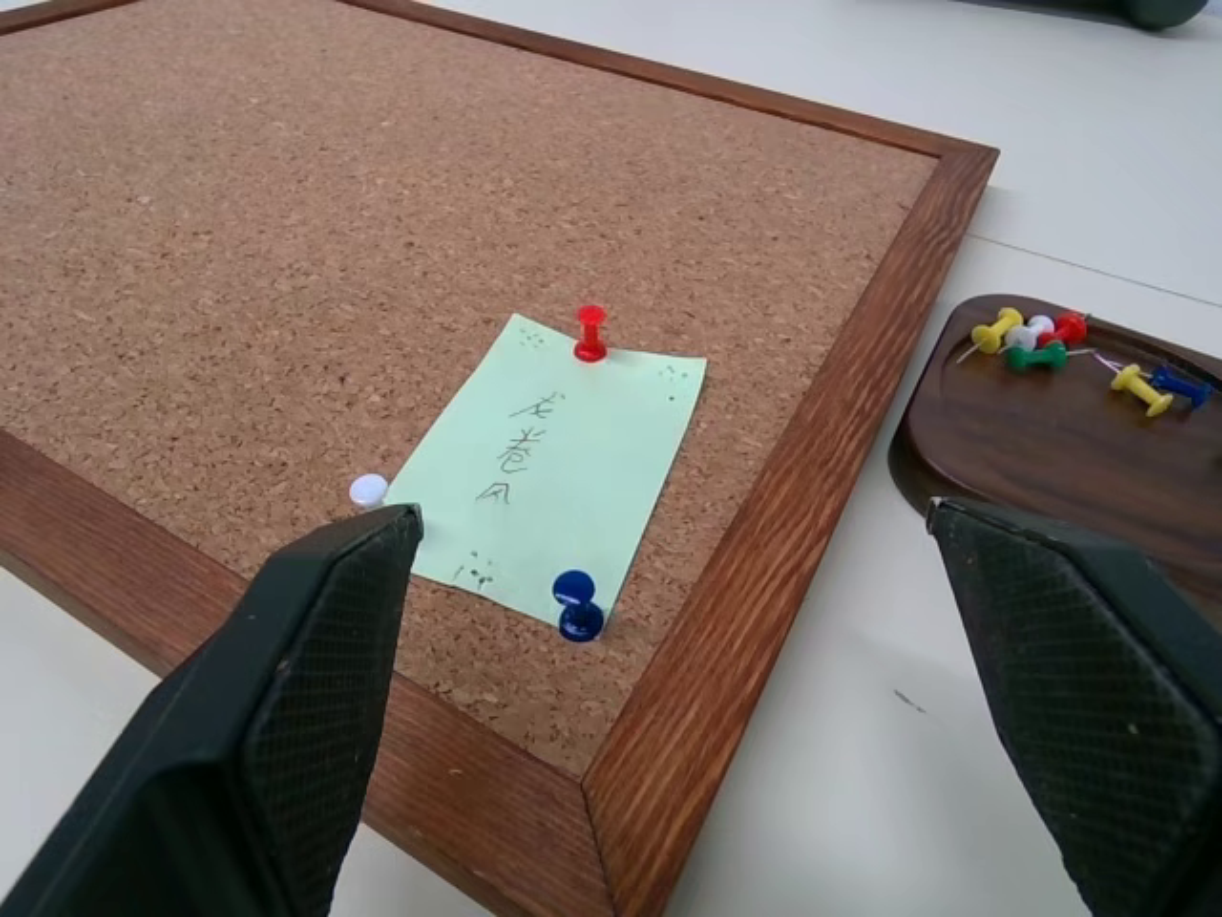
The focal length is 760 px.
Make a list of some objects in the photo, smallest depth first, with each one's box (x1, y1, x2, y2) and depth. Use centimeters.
1. blue push pin: [554, 569, 605, 642], 12.6 cm
2. white push pin: [349, 474, 390, 510], 13.3 cm
3. light green paper note: [386, 315, 706, 625], 15.4 cm
4. dark wooden tray: [890, 294, 1222, 629], 17.2 cm
5. red push pin: [575, 304, 607, 363], 17.9 cm
6. yellow push pin: [1111, 365, 1172, 418], 18.7 cm
7. blue push pin: [1149, 367, 1212, 411], 18.8 cm
8. green push pin: [1006, 340, 1067, 373], 19.2 cm
9. white push pin: [999, 315, 1054, 353], 19.3 cm
10. yellow push pin: [957, 308, 1023, 363], 19.4 cm
11. red push pin: [1037, 311, 1086, 348], 19.9 cm
12. framed cork board: [0, 0, 997, 917], 20.4 cm

